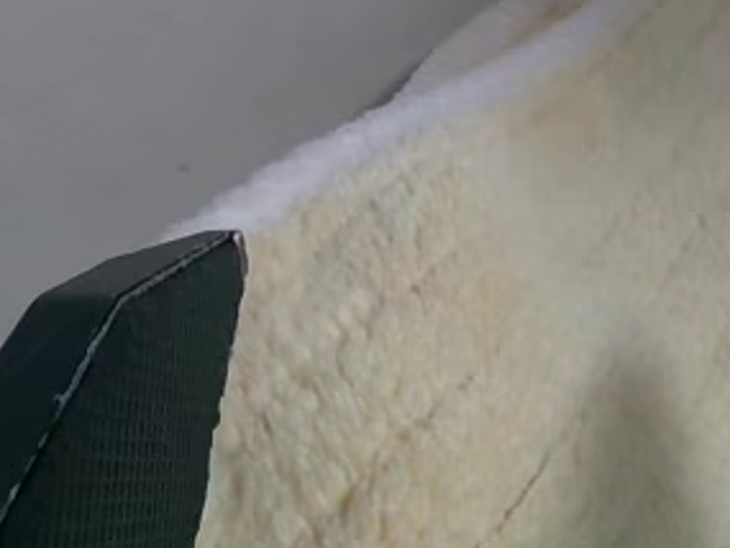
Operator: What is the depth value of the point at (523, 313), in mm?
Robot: Depth: 134 mm.
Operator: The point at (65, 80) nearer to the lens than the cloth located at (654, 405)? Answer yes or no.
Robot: no
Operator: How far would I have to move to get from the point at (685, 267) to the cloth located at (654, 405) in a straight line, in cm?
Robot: Estimated: 3.2 cm.
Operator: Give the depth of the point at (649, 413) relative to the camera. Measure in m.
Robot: 0.128 m.
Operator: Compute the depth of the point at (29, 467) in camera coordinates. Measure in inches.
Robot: Maybe 2.6 in.
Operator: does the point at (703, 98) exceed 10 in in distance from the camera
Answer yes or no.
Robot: no
